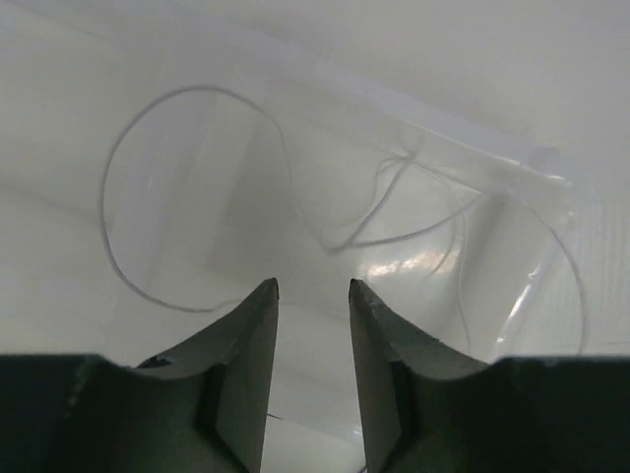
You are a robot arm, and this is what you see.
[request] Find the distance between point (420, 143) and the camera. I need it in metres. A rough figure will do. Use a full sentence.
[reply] The range from the camera to point (420, 143) is 0.21 m.
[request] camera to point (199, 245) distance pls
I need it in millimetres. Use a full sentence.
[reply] From where the picture was taken, point (199, 245) is about 220 mm away.
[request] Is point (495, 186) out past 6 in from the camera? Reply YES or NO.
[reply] YES
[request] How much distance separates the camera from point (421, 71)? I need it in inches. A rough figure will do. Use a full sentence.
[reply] In this image, the depth of point (421, 71) is roughly 8 in.
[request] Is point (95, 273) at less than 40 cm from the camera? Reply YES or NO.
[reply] YES
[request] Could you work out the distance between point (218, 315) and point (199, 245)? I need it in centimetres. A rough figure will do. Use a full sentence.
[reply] As the crow flies, point (218, 315) to point (199, 245) is 4 cm.
